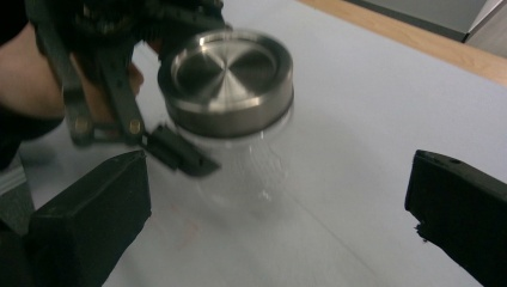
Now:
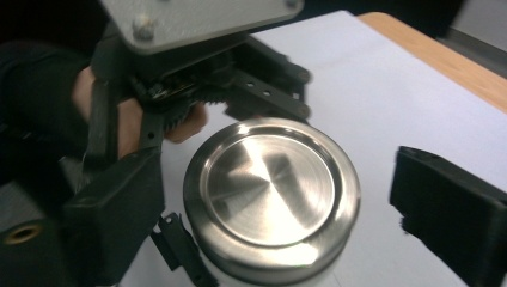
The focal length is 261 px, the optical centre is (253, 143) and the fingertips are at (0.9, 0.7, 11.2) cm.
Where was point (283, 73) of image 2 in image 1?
[201, 3]
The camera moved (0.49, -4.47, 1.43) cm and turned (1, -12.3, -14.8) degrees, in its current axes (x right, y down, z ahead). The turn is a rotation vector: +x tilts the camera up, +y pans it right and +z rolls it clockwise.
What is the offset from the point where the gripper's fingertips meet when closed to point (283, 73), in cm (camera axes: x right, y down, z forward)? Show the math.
In image 1: (201, 3)
Lens distortion: small
Corrected for the turn = (201, 3) rotated by (-1, 12.3, 14.8) degrees = (293, 8)
Shift in y = 8 - 73 = -65 px
Pixels from centre = 8 - 143 = -135 px
Depth = (focal length * move down - pixels from centre * move ahead) / shift = (261 * (-4.47) - (-135) * 1.43) / (-65) = (-1166.67 - (-193.05)) / (-65) = -973.62 / (-65) = 15.0 cm
Right of the camera = (x - centre x) * depth / focal length = (283 - 253) * 15.0 / 261 = 1.7 cm
Down from the camera = (y - centre y) * depth / focal length = (73 - 143) * 15.0 / 261 = -4.0 cm
Offset = (right, down, depth) - fingertips = (1.7, -4.0, 15.0) - (0.9, 0.7, 11.2) = (0.8, -4.7, 3.8) cm
Would closing now pinch that exact spot? no
